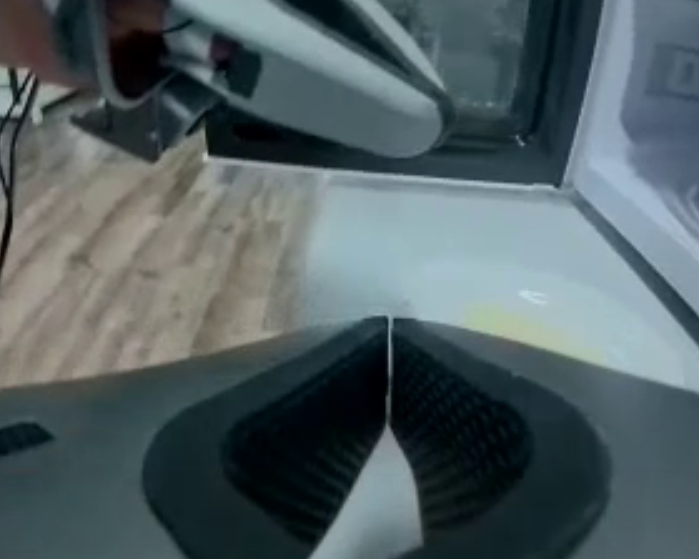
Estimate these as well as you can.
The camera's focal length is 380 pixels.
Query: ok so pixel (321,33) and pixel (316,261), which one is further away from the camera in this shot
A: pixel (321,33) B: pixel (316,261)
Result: B
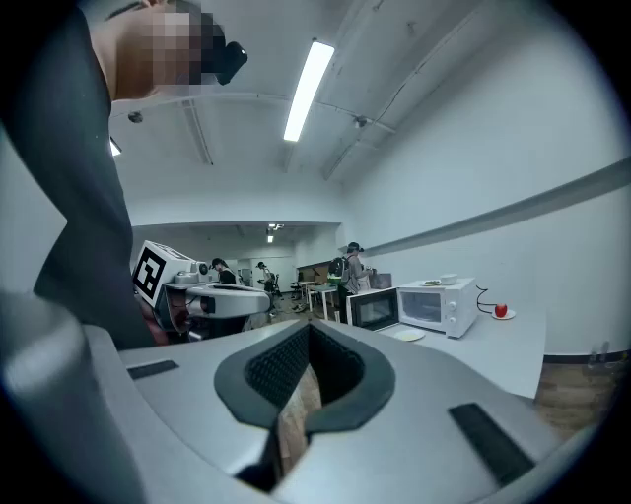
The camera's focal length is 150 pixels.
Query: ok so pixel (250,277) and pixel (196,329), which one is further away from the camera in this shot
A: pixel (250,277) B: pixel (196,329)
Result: A
